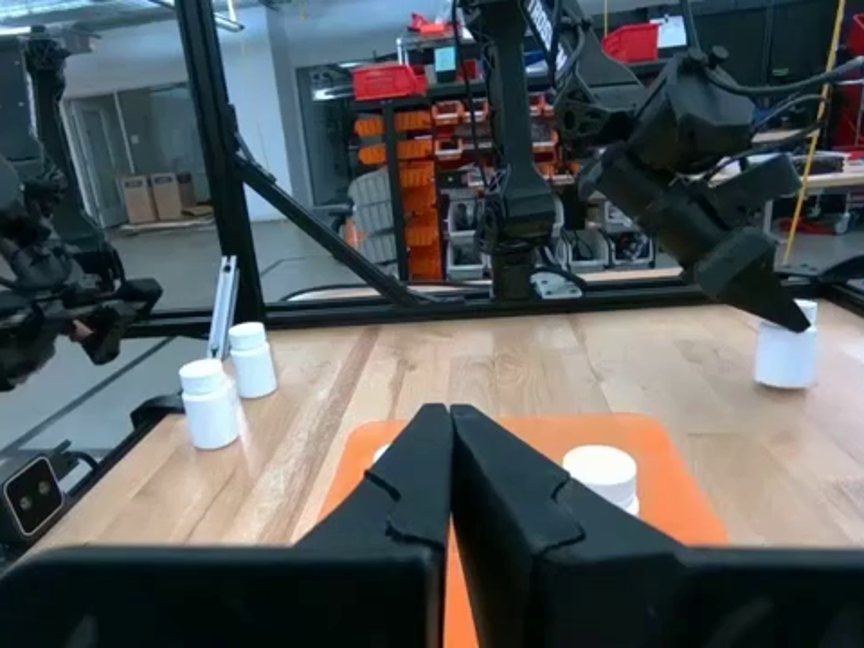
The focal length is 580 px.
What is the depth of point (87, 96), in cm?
453.3
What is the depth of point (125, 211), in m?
4.745
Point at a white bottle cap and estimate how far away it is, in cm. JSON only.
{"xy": [594, 465], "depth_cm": 30.2}
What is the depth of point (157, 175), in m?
4.698
